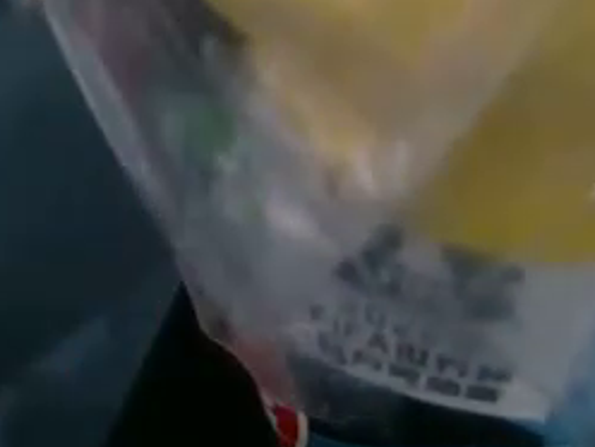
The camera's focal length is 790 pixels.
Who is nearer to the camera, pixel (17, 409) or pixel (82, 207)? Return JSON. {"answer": "pixel (17, 409)"}
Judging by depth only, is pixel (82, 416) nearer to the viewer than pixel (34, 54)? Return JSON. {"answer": true}
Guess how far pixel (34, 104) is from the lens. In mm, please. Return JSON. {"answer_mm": 324}
